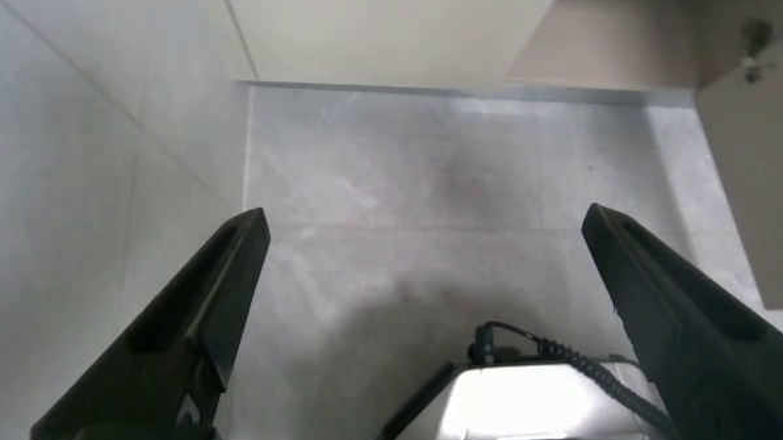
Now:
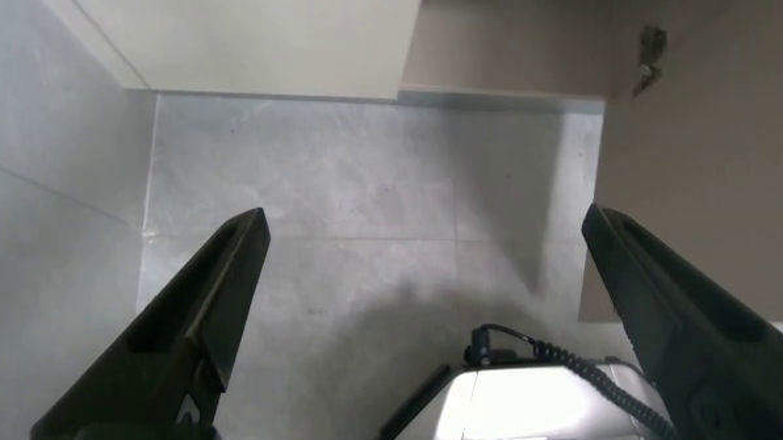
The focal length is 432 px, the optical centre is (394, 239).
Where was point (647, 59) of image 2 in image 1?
[749, 51]
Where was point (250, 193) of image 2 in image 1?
[343, 183]
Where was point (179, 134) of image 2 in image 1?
[273, 125]
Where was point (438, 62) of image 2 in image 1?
[536, 55]
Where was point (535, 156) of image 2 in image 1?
[614, 149]
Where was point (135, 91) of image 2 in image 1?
[244, 82]
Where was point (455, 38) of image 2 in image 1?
[550, 32]
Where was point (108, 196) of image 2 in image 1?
[223, 186]
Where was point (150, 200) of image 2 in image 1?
[248, 190]
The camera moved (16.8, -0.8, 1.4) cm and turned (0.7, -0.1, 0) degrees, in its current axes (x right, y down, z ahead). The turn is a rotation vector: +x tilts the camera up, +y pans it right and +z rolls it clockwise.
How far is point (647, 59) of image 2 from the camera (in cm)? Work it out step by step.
Same point in image 1: (749, 51)
Lens distortion: too large to triangulate
Depth ≈ 65.8 cm
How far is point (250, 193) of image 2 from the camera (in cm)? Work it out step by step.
Same point in image 1: (343, 183)
Lens distortion: small
Without the rotation = (343, 183) rotated by (-0.7, 0.1, 0) degrees = (344, 188)
Shift in x = 344 - 250 = 94 px
Pixels from centre = 344 - 394 = -50 px
Depth = (focal length · move right - pixels from centre · move ahead) / shift = (432 · 16.8 - (-50) · 1.4) / 94 = (7257.6 - (-70)) / 94 = 7327.6 / 94 = 78.0 cm
